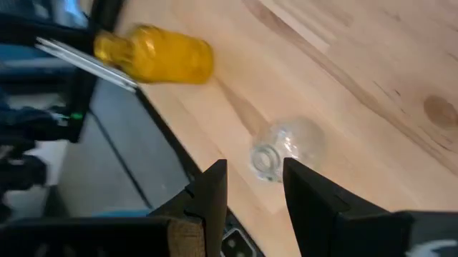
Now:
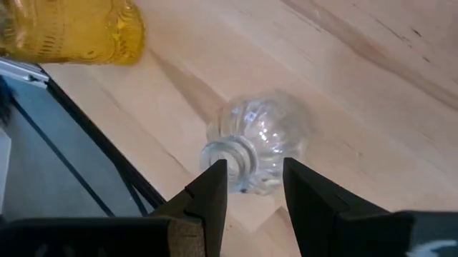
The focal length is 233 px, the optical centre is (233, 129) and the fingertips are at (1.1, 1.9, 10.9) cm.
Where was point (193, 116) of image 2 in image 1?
[242, 128]
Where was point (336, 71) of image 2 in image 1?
[344, 110]
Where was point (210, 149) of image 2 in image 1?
[255, 151]
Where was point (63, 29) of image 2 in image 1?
[169, 63]
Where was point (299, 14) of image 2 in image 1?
[323, 69]
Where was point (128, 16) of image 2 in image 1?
[204, 53]
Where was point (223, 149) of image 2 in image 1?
[264, 152]
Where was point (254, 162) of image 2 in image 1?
[280, 160]
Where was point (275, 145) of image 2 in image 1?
[295, 153]
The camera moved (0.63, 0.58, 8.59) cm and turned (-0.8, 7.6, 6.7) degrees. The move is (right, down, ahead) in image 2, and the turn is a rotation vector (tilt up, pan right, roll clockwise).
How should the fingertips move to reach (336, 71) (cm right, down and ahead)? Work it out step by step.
Same point in image 1: (344, 110)
Lens distortion: small
Corrected for the turn = (344, 110) rotated by (0.8, -7.6, -6.7) degrees = (305, 97)
Parallax in x = 305 - 336 = -31 px
Pixels from centre = 305 - 233 = 72 px
Depth = (focal length · move right - pixels from centre · move ahead) / parallax = (233 · 0.63 - 72 · 8.59) / (-31) = (146.79 - 618.48) / (-31) = -471.69 / (-31) = 15.2 cm
Right of the camera = (x - centre x) · depth / focal length = (336 - 233) · 15.2 / 233 = 6.7 cm
Down from the camera = (y - centre y) · depth / focal length = (71 - 129) · 15.2 / 233 = -3.8 cm
Offset = (right, down, depth) - fingertips = (6.7, -3.8, 15.2) - (1.1, 1.9, 10.9) = (5.6, -5.7, 4.3) cm
If I closed now, would that point be between the fingertips? no
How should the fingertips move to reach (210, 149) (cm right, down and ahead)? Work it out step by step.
Same point in image 1: (255, 151)
Lens distortion: small
Corrected for the turn = (255, 151) rotated by (0.8, -7.6, -6.7) degrees = (226, 147)
Parallax in x = 226 - 210 = 16 px
Pixels from centre = 226 - 233 = -7 px
Depth = (focal length · move right - pixels from centre · move ahead) / parallax = (233 · 0.63 - (-7) · 8.59) / 16 = (146.79 - (-60.13)) / 16 = 206.92 / 16 = 12.9 cm
Right of the camera = (x - centre x) · depth / focal length = (210 - 233) · 12.9 / 233 = -1.3 cm
Down from the camera = (y - centre y) · depth / focal length = (149 - 129) · 12.9 / 233 = 1.1 cm
Offset = (right, down, depth) - fingertips = (-1.3, 1.1, 12.9) - (1.1, 1.9, 10.9) = (-2.4, -0.8, 2.0) cm
If I closed now, would that point be between the fingertips? no
